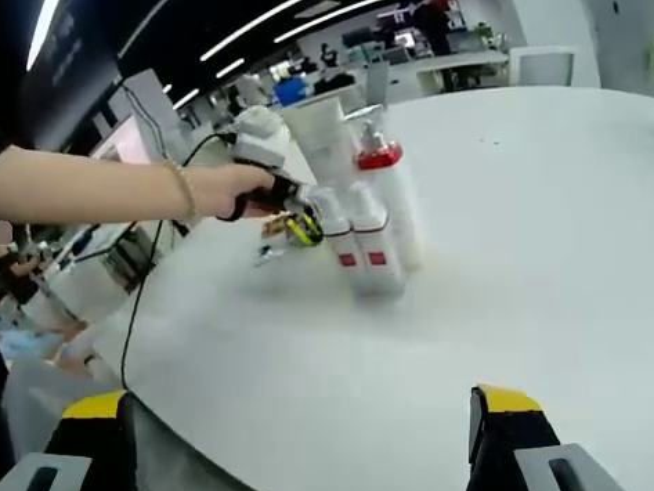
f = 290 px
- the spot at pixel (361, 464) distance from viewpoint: 16.3 cm
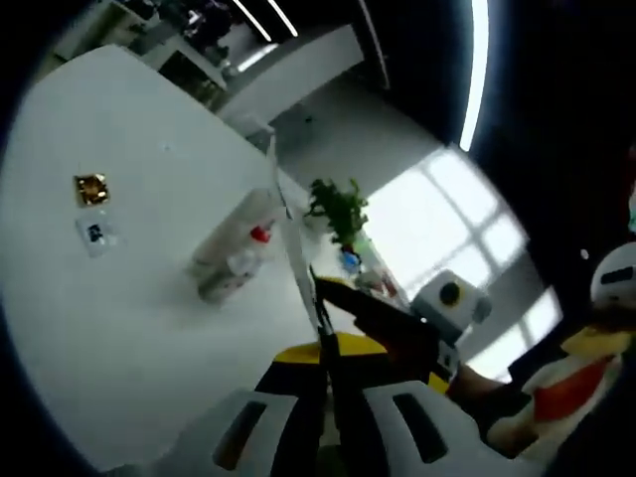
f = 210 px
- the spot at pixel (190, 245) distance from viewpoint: 32.6 cm
